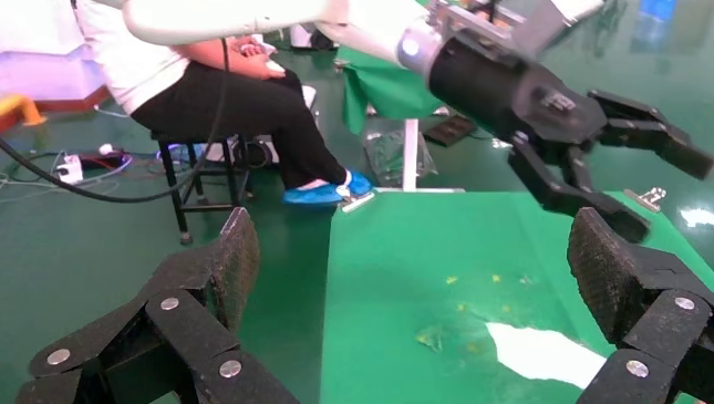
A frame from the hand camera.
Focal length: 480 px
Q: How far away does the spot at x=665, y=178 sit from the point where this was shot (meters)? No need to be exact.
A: 2.05 meters.
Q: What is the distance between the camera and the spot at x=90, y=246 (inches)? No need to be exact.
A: 75 inches.
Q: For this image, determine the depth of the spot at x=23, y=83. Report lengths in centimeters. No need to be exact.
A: 279 centimeters.
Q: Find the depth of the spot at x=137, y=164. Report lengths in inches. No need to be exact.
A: 93 inches.
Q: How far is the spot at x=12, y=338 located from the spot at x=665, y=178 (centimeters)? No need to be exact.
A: 254 centimeters.
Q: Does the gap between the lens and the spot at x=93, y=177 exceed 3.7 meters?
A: Nope.
